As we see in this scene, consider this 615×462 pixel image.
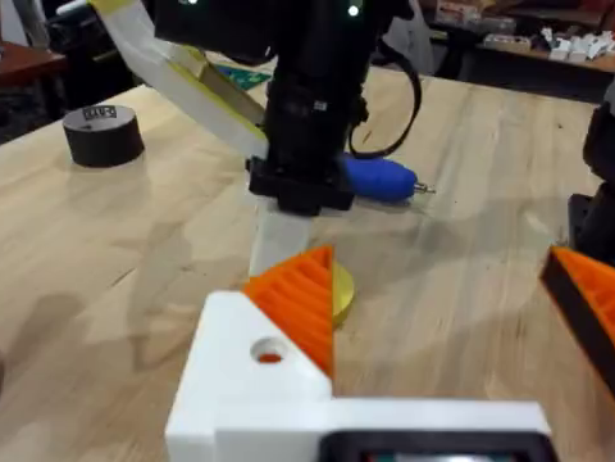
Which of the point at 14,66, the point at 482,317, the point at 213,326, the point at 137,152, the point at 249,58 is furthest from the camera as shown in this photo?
the point at 14,66

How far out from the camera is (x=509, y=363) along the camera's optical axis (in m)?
0.354

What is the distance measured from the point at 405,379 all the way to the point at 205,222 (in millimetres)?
267

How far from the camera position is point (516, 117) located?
776 mm

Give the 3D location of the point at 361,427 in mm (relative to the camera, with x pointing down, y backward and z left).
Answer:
(42, -98, -12)

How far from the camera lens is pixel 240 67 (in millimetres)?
925

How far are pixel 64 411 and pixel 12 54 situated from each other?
4.391 feet

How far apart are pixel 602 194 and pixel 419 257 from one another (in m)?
0.177

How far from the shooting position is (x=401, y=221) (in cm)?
51.0

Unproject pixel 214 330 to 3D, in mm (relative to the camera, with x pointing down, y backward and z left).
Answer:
(29, -137, 27)

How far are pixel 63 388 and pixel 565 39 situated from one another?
6.251 feet

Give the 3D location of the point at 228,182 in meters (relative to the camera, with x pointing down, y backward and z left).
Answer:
(-0.058, -0.568, 0.095)

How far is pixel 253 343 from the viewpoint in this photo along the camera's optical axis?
13.4cm

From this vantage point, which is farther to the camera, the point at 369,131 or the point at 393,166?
the point at 369,131

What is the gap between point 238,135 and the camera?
282mm

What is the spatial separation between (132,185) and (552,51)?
1608 mm

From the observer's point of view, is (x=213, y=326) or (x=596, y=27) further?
(x=596, y=27)

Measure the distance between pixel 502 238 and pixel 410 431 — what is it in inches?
17.16

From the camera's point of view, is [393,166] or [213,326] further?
[393,166]

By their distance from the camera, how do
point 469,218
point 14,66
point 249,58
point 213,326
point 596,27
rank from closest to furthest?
point 213,326 < point 249,58 < point 469,218 < point 14,66 < point 596,27

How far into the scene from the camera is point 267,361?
0.448 ft

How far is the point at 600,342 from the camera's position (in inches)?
6.32

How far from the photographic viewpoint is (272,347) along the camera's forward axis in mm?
137
